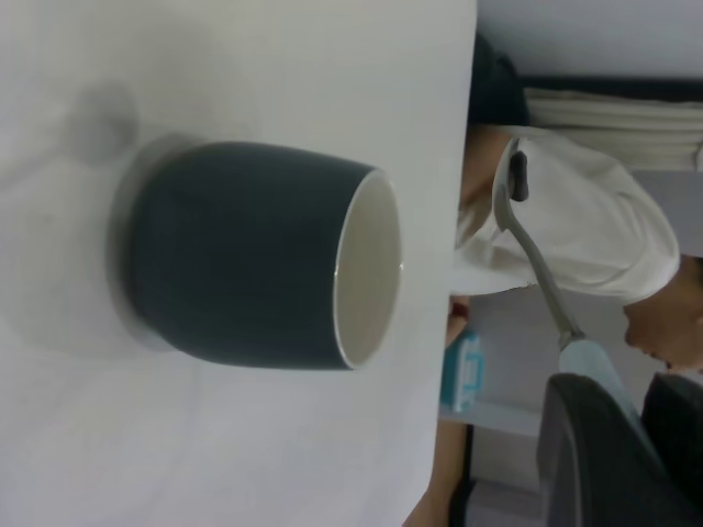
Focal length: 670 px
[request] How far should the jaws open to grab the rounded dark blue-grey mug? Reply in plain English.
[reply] My estimate is 115 mm.
